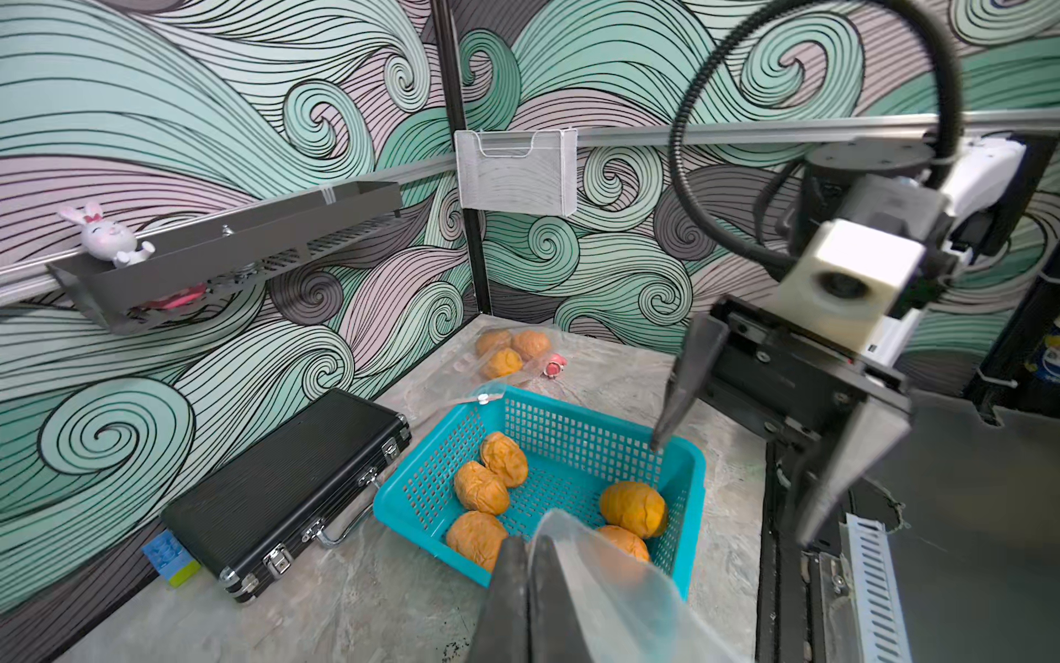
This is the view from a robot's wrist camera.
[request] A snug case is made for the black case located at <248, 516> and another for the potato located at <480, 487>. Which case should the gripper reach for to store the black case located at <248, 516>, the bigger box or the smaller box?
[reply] the bigger box
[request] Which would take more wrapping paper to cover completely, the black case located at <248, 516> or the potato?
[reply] the black case
